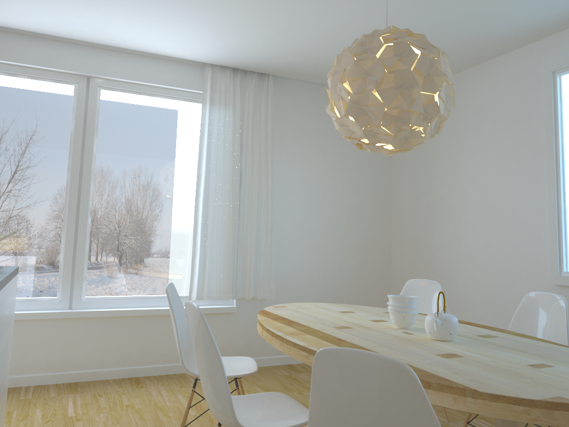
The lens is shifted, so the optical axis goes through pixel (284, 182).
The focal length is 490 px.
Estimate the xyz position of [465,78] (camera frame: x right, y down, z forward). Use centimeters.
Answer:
(162, -92, 438)

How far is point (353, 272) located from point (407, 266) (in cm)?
53

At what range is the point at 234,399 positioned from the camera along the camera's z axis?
2.10 meters

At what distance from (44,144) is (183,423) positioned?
2.60 m

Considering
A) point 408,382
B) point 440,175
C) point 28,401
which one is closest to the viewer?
point 408,382

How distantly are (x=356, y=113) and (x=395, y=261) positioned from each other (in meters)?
3.13

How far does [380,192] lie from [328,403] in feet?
13.4

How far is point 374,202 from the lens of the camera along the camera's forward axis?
514 cm

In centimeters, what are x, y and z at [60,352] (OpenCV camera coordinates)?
(-173, 131, 381)

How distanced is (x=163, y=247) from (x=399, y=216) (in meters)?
2.39

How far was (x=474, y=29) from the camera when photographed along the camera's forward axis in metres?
3.57

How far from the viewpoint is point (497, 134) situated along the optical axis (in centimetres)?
401

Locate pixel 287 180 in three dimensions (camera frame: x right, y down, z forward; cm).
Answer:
(3, -1, 475)

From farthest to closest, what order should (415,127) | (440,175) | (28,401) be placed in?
(440,175) → (28,401) → (415,127)

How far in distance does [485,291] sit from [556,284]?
68cm

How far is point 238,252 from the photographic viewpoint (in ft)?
14.4

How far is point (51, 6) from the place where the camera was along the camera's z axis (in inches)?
134

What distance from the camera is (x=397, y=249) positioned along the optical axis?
5079 mm

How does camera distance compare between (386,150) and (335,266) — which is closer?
(386,150)

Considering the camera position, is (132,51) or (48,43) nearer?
(48,43)

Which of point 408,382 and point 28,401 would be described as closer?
point 408,382

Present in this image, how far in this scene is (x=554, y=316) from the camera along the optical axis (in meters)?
2.69

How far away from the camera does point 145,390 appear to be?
145 inches
